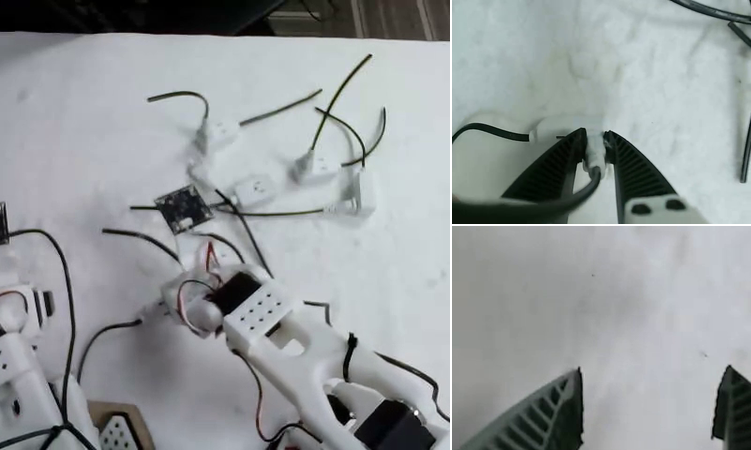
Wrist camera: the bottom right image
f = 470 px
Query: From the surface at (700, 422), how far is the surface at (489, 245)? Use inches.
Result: 3.4 inches
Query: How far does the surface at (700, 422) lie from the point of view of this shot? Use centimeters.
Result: It's roughly 15.1 centimeters from the lens.
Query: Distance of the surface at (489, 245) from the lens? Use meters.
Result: 0.147 meters from the camera.
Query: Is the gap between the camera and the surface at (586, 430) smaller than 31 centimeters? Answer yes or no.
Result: yes
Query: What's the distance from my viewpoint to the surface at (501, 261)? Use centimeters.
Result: Somewhere near 14.8 centimeters.
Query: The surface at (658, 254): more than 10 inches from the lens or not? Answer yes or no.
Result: no
